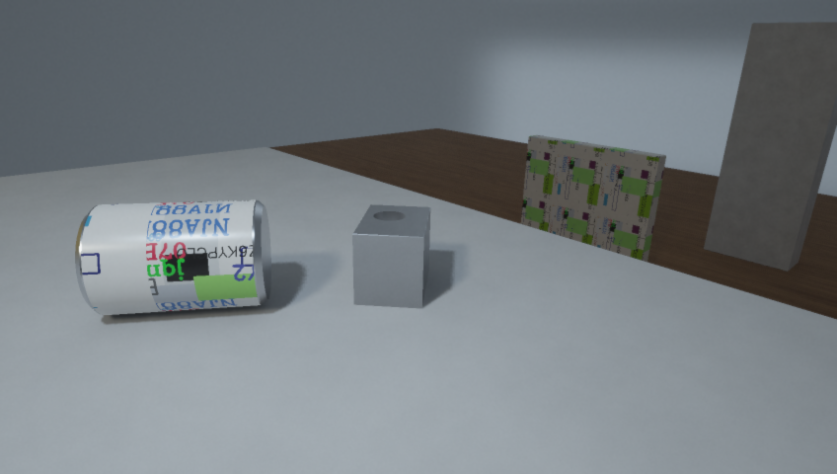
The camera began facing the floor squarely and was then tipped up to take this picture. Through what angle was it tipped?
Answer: about 70°
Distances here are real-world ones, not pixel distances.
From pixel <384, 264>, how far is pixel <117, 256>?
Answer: about 16.7 cm
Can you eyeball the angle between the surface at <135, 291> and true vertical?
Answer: about 14°
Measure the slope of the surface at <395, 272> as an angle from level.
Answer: about 90°
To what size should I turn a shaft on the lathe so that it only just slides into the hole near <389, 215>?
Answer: about 2.5 cm
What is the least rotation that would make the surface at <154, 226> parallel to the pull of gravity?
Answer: about 53°
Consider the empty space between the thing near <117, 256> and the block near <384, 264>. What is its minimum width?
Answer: about 6.0 cm
